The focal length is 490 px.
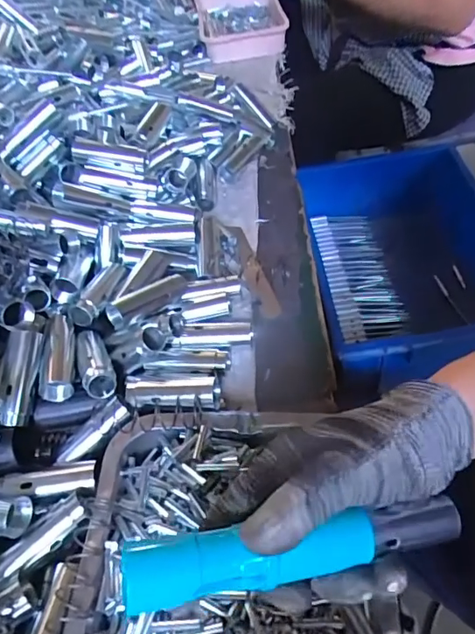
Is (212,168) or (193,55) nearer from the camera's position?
(212,168)

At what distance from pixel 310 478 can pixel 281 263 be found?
28.6 centimetres

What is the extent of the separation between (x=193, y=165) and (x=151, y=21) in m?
0.406

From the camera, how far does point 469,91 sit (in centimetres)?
96.8

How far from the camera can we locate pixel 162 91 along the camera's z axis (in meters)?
0.562

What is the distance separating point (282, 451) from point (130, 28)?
775 millimetres

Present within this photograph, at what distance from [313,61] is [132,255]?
864mm

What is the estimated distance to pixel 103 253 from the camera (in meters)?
0.472

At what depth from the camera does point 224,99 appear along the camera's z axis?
62.7cm

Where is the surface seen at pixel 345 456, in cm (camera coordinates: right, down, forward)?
(4.9, 6.3, 22.1)

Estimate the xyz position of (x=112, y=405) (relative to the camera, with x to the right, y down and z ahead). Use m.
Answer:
(-0.093, 0.065, 0.372)

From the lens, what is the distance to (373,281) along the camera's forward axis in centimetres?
85.7

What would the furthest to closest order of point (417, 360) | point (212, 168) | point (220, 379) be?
point (417, 360) → point (212, 168) → point (220, 379)

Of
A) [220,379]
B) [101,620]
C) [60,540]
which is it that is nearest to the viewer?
[101,620]

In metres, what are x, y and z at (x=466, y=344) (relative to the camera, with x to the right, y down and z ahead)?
(0.289, 0.034, 0.607)

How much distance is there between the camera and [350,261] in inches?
35.14

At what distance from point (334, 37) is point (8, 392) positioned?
1015 mm

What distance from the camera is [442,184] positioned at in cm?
84.0

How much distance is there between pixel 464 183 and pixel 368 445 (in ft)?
2.500

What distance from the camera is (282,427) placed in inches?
13.93

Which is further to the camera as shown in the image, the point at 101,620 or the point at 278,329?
the point at 278,329

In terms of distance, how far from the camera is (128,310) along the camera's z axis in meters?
0.406

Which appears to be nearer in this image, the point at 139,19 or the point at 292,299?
the point at 292,299
